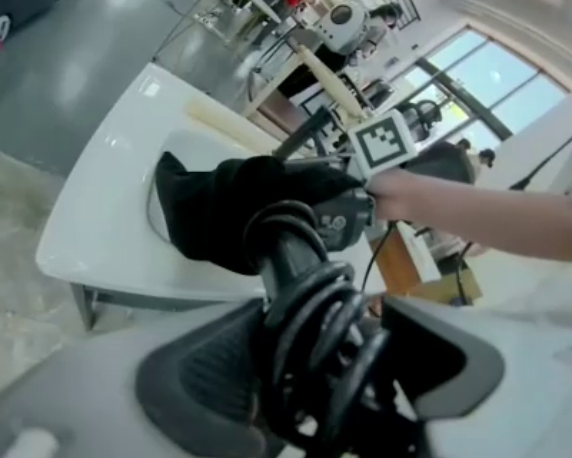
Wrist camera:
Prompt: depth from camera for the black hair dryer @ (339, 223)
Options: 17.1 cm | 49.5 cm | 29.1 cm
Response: 17.1 cm

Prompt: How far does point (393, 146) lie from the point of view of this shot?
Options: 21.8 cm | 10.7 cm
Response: 21.8 cm

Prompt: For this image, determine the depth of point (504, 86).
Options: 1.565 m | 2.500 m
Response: 2.500 m

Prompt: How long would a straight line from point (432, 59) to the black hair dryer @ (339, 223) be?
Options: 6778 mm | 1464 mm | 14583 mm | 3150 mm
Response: 6778 mm

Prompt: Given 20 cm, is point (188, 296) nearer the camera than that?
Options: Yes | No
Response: No

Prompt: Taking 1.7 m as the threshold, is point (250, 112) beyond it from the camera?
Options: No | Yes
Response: No

